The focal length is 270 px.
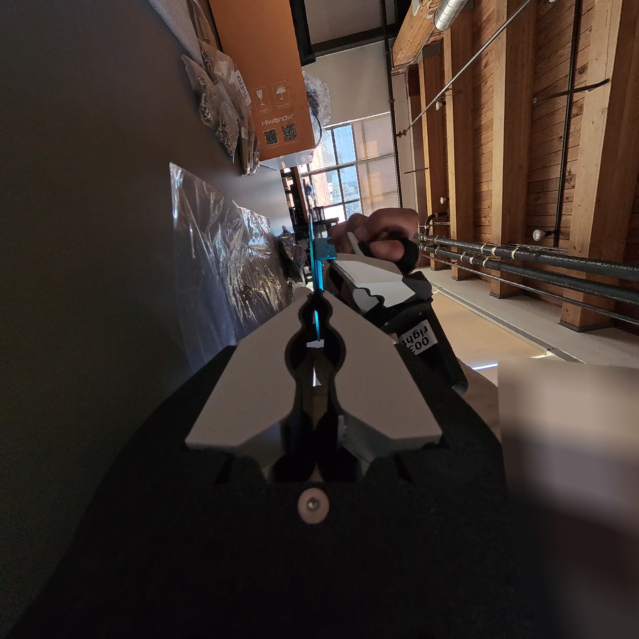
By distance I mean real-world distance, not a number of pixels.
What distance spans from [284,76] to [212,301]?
0.320 metres

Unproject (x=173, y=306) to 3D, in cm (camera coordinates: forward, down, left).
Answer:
(12.2, -0.6, 6.6)

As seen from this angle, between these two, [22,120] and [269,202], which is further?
[269,202]

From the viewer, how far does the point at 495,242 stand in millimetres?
3709

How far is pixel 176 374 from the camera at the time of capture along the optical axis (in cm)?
11.5

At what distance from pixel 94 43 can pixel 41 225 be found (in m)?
0.089

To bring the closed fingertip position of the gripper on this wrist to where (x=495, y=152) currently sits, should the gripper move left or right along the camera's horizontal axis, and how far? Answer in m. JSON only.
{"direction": "right", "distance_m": 2.211}

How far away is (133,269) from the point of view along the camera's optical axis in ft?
0.332

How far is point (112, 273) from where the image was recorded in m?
0.091

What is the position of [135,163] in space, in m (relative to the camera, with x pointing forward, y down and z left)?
(0.114, -0.067, 0.078)

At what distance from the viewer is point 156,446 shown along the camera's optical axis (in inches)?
2.50

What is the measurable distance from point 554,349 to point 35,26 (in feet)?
11.033

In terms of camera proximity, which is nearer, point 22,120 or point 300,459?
point 22,120

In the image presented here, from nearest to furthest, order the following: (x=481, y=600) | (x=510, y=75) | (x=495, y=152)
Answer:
1. (x=481, y=600)
2. (x=510, y=75)
3. (x=495, y=152)

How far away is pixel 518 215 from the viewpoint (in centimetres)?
346.3

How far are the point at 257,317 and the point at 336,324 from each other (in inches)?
6.09

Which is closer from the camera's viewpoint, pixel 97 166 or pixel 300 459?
pixel 97 166

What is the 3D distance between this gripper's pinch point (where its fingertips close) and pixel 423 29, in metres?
6.145

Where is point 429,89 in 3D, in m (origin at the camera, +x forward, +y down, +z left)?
(4.730, -4.066, -1.946)

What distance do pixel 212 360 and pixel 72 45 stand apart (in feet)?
0.392

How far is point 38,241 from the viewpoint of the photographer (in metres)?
0.069

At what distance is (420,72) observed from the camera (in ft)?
15.696

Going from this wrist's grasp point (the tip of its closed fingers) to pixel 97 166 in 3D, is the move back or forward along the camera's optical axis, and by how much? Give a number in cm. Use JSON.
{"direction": "back", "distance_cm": 5.9}

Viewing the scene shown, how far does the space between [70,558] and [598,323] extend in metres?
3.824

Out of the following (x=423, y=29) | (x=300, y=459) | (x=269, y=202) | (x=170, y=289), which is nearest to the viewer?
(x=170, y=289)

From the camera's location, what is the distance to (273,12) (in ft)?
0.962

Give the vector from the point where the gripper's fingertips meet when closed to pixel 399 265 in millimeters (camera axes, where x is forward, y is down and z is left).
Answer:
(70, -31, -67)
